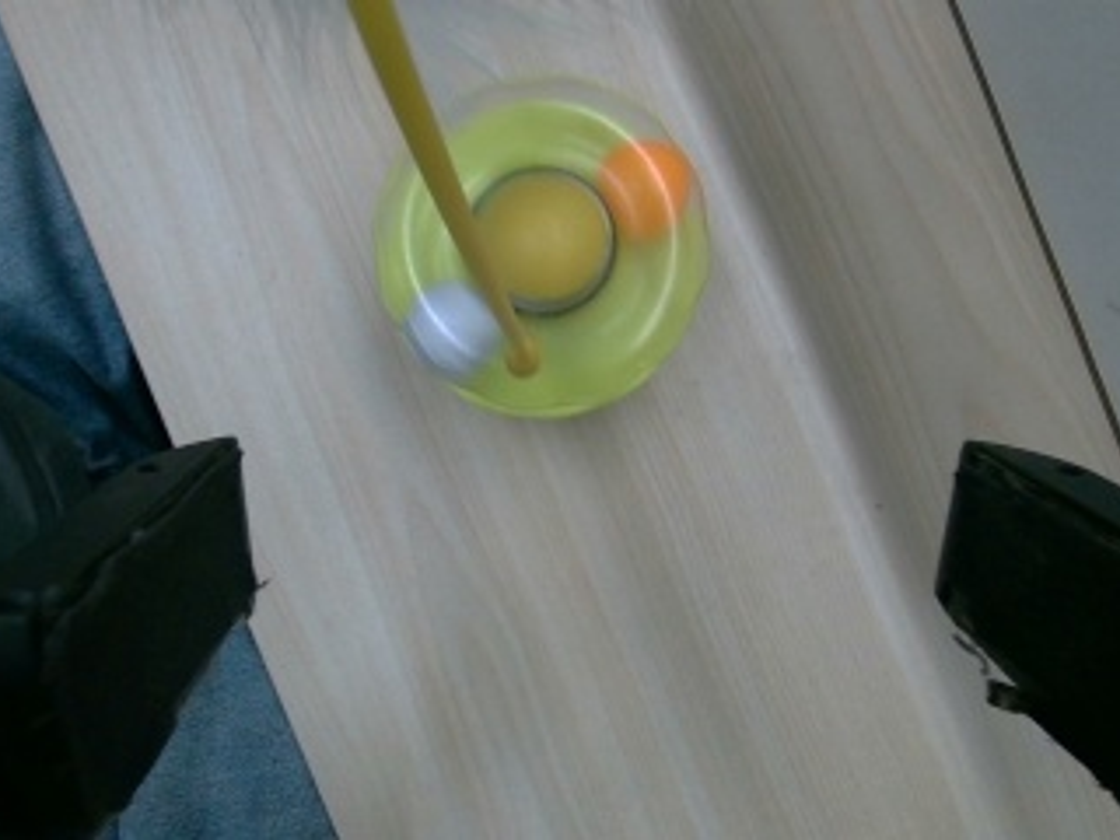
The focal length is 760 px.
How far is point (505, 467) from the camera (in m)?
0.24
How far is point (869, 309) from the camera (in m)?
0.24
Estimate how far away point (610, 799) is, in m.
0.24
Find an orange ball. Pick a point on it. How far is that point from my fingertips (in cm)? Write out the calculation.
Where the fingertips would meet: at (587, 463), depth: about 11.2 cm
Orange ball: at (645, 183), depth: about 17.9 cm
Forward = object depth - fingertip depth = 17.9 - 11.2 = 6.7 cm
Right of the fingertips: about 1.9 cm
Down from the fingertips: about -6.2 cm
Distance = sqrt(forward^2 + right^2 + down^2) = sqrt(6.7^2 + 1.9^2 + (-6.2)^2) = 9.3 cm
